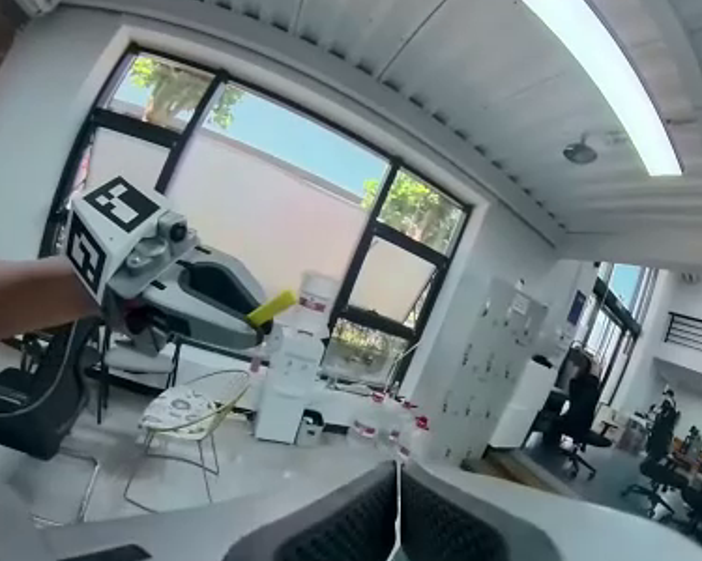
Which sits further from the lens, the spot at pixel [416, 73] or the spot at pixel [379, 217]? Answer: The spot at pixel [379, 217]
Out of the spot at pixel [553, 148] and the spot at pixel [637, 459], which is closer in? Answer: The spot at pixel [553, 148]
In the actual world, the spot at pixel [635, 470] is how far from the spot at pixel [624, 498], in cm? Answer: 188 cm
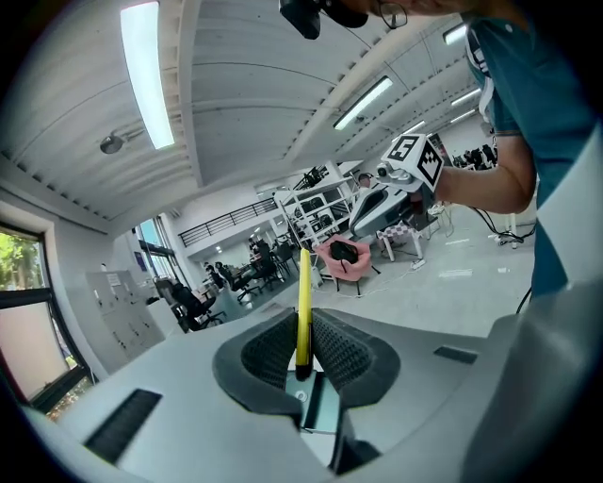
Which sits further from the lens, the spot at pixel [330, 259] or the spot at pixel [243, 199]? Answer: The spot at pixel [243, 199]
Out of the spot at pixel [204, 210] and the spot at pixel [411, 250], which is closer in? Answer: The spot at pixel [411, 250]
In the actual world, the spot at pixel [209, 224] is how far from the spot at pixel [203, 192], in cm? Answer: 710 cm
